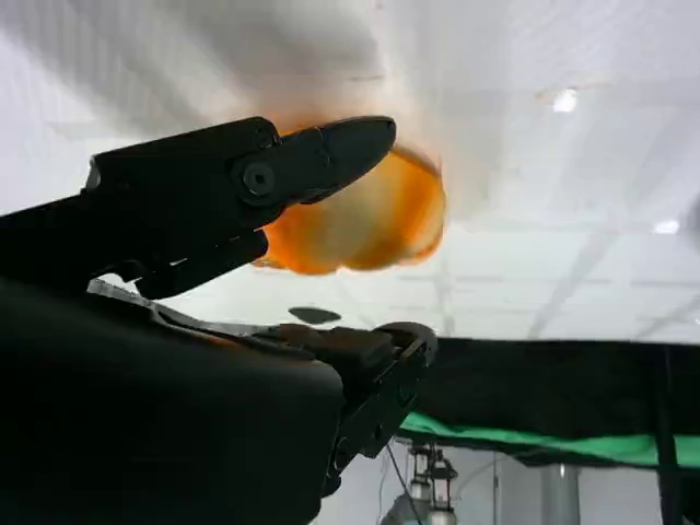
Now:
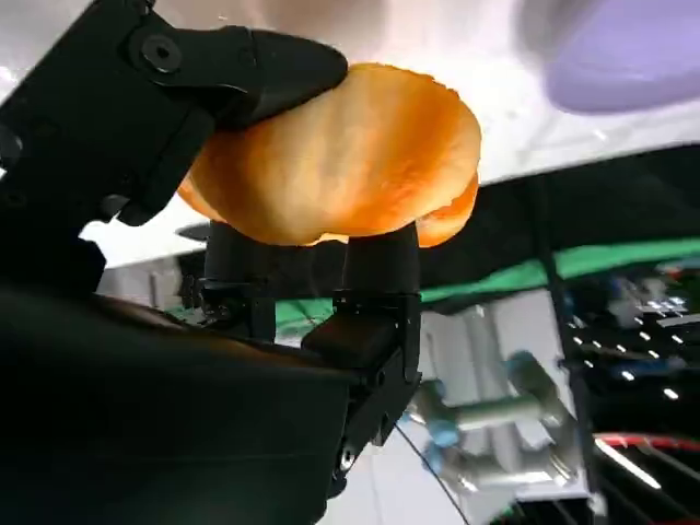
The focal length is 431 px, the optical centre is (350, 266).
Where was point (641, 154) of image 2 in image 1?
out of view
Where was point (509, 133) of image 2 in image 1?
[651, 300]
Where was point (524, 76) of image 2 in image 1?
[687, 252]
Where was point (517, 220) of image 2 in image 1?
[632, 384]
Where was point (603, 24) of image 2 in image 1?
out of view
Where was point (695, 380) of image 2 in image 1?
out of view
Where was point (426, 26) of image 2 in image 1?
[597, 192]
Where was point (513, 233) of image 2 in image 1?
[625, 398]
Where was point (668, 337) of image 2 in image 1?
out of view
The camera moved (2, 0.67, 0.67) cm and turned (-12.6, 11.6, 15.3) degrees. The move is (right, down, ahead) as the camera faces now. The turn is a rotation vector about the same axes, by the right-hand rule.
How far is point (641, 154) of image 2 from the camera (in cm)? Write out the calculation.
In image 1: out of view, so can't triangulate
Estimated depth ≈ 71.4 cm
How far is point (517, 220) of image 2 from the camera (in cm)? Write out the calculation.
In image 1: (632, 384)
Lens distortion: small
Without the rotation = (632, 384) rotated by (12.6, -11.6, -15.3) degrees = (524, 223)
Disparity in x = 524 - 517 = 7 px, too small to triangulate
Estimated depth ≈ 78.6 cm
